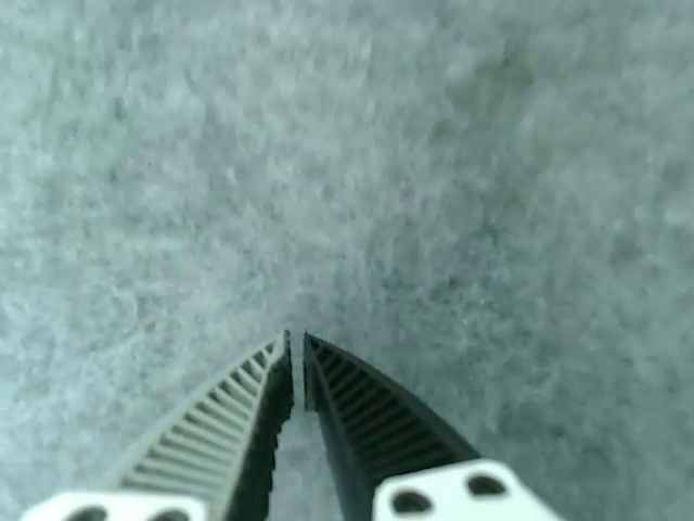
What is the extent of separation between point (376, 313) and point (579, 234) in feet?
0.203

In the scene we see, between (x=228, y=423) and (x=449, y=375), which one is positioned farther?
(x=449, y=375)

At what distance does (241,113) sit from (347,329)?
6.7cm

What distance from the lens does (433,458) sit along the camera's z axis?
0.272 ft

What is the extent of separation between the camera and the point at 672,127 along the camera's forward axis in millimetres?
143

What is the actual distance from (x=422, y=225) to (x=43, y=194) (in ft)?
0.339

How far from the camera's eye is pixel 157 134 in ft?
0.444

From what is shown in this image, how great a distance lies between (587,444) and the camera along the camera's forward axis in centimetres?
13.5

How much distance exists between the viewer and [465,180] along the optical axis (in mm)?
139

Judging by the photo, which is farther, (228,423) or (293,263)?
(293,263)

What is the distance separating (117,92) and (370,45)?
0.236 feet

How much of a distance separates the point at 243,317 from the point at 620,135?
11.9 cm

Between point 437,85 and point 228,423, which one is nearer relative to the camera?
point 228,423

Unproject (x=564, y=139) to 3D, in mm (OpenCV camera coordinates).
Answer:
(63, -35, 141)

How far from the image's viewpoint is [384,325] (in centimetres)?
13.4

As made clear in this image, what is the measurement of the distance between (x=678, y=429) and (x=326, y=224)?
0.372 ft

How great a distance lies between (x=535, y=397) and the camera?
135 mm

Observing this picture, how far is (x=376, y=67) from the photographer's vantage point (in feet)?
0.460

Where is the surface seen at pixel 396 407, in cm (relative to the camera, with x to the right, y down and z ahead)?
(1.0, 2.9, 9.6)

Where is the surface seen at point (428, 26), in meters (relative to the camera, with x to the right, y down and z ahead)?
(0.024, -0.068, 0.142)

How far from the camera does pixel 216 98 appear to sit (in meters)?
0.137
